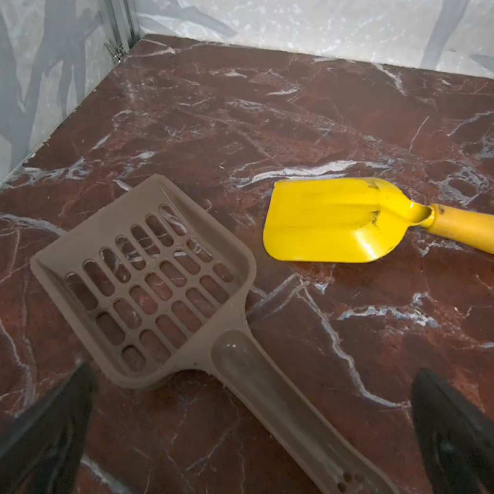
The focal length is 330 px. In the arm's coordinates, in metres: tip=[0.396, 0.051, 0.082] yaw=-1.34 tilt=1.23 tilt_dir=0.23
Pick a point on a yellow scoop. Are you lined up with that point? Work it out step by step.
Yellow scoop: at (332, 220)
Where the gripper would land if lowered straight down: (246, 443)
Gap right in the picture ≈ 0.053 m
Gap up in the picture ≈ 0.103 m
Picture right, in the arm's axes = (cos(yaw), sin(yaw)) = (cos(-1.34), sin(-1.34)) = (0.229, -0.973)
Picture up, in the arm's axes = (-sin(yaw), cos(yaw)) = (0.973, 0.229)
Move = gap right * picture right + gap up * picture up = 0.053 * (0.229, -0.973) + 0.103 * (0.973, 0.229) = (0.112, -0.028) m
Target = tip + move = (0.396, 0.051) + (0.112, -0.028) = (0.508, 0.023) m
Distance to move = sqrt(0.112^2 + (-0.028)^2) = 0.115 m
Lined up (within 0.02 m)? 0.115 >= 0.02, so no
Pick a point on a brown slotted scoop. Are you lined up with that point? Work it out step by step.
Brown slotted scoop: at (148, 277)
Where the gripper would land if lowered straight down: (246, 443)
Gap right in the picture ≈ -0.059 m
Gap up in the picture ≈ 0.077 m
Picture right, in the arm's axes = (cos(yaw), sin(yaw)) = (cos(-1.34), sin(-1.34)) = (0.229, -0.973)
Picture up, in the arm's axes = (-sin(yaw), cos(yaw)) = (0.973, 0.229)
Move = gap right * picture right + gap up * picture up = -0.059 * (0.229, -0.973) + 0.077 * (0.973, 0.229) = (0.061, 0.075) m
Target = tip + move = (0.396, 0.051) + (0.061, 0.075) = (0.457, 0.126) m
Distance to move = sqrt(0.061^2 + 0.075^2) = 0.097 m
Lined up (within 0.02 m)? 0.097 >= 0.02, so no
